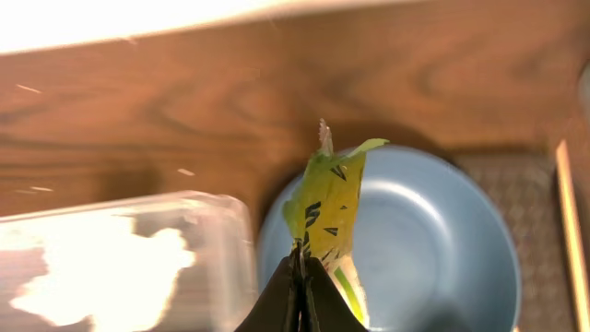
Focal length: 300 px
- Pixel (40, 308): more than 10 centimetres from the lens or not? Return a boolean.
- true
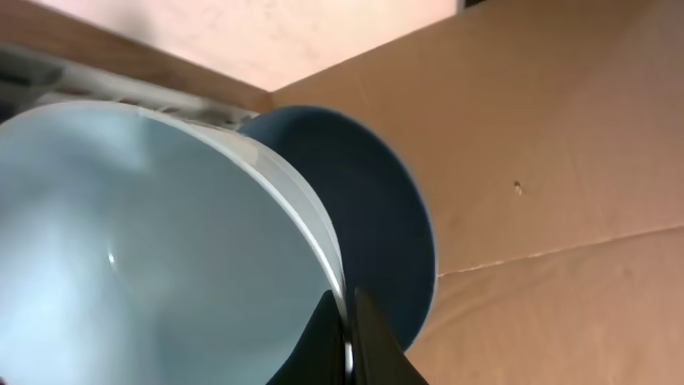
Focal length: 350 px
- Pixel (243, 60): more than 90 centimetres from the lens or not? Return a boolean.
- false
